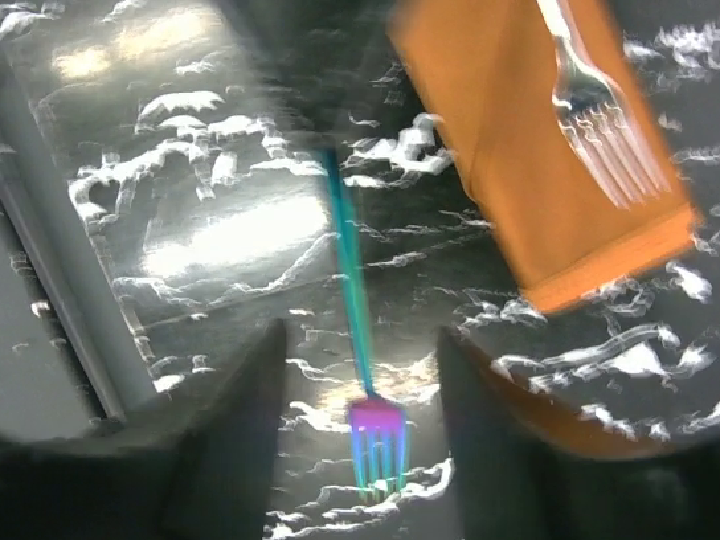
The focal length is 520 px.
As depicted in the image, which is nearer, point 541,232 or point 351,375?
point 541,232

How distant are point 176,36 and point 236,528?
225 mm

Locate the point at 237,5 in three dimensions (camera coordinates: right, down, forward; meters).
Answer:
(-0.056, -0.121, 0.236)

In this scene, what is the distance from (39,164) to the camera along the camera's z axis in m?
0.259

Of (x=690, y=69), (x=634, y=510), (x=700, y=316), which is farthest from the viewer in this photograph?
(x=700, y=316)

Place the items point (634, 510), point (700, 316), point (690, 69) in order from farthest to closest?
point (700, 316)
point (690, 69)
point (634, 510)

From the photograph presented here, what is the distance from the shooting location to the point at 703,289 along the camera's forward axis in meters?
0.261

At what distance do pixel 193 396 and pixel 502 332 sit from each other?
0.209 meters

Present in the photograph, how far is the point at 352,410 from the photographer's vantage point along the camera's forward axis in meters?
0.287

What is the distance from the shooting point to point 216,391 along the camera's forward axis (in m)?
0.093

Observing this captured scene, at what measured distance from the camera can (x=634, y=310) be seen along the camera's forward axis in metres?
0.266

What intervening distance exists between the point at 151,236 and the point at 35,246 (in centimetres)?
6.4

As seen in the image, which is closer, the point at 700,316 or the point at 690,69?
the point at 690,69

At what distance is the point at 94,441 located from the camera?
69 mm

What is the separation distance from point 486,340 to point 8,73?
27.2cm

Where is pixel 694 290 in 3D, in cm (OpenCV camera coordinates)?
(17.1, 1.1, 26.2)

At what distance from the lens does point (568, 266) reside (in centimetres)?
23.9

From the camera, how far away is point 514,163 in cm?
23.3

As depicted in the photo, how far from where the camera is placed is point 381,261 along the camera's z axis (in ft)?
0.867

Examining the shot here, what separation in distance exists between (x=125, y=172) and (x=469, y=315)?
18.9cm

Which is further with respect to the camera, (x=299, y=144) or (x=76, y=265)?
(x=76, y=265)

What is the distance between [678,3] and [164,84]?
0.239 metres

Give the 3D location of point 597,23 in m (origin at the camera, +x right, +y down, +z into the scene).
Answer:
(0.103, -0.107, 0.222)
